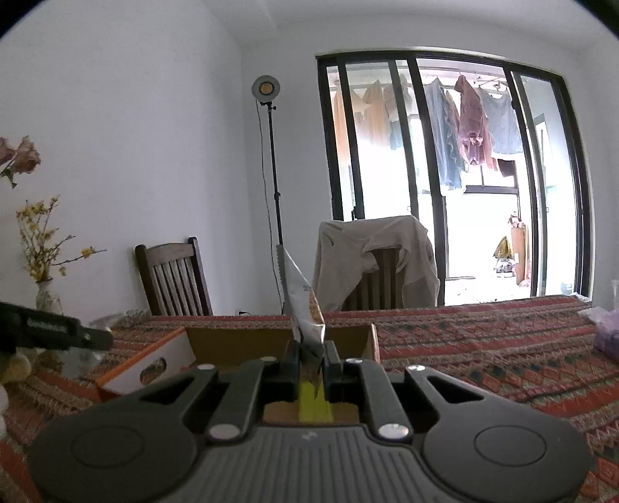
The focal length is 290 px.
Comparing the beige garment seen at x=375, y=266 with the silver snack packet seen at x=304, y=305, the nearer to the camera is the silver snack packet.
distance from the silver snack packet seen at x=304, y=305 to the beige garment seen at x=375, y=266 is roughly 43.8 in
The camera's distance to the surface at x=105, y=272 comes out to 29.9 in.
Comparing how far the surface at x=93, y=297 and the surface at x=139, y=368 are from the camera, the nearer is the surface at x=139, y=368.
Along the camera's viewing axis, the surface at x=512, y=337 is 17.1 in out.
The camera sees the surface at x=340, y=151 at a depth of 77.9 in.
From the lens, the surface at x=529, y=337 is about 16.3 in away.
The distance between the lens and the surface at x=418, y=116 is 70.5 in.
